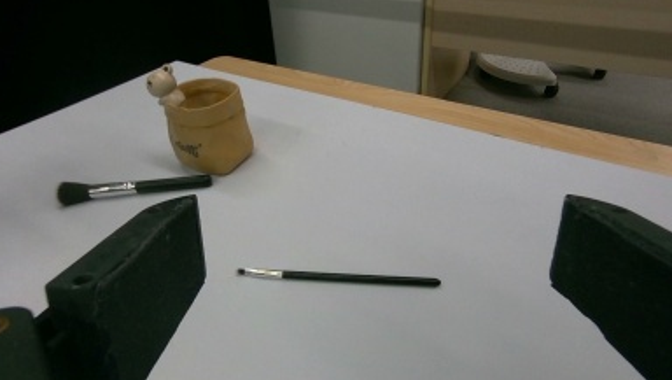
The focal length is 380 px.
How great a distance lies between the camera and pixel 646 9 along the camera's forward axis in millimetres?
1064

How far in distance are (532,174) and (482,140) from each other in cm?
7.0

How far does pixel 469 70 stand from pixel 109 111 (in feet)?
6.135

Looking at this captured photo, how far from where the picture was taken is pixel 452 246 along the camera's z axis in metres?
0.295

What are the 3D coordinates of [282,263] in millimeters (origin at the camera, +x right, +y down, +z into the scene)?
(-41, 57, 296)

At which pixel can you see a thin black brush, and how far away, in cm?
(340, 279), 27.6 cm

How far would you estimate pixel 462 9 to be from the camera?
52.97 inches

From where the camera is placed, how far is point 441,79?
167.9 centimetres

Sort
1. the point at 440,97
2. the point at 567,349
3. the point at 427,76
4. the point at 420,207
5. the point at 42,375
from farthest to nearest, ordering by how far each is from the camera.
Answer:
the point at 440,97, the point at 427,76, the point at 420,207, the point at 567,349, the point at 42,375

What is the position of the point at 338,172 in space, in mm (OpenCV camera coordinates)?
(3, -18, 382)

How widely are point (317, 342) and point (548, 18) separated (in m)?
1.367

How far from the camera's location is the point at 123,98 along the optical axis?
56.7 centimetres

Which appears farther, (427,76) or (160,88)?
(427,76)

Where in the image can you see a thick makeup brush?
(132, 186)

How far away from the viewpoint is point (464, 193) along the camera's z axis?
342 mm

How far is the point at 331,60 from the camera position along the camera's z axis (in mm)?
1608

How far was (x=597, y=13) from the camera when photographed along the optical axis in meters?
1.132

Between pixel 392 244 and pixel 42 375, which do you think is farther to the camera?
pixel 392 244

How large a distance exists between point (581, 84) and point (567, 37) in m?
0.717

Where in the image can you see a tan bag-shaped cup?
[207,125]
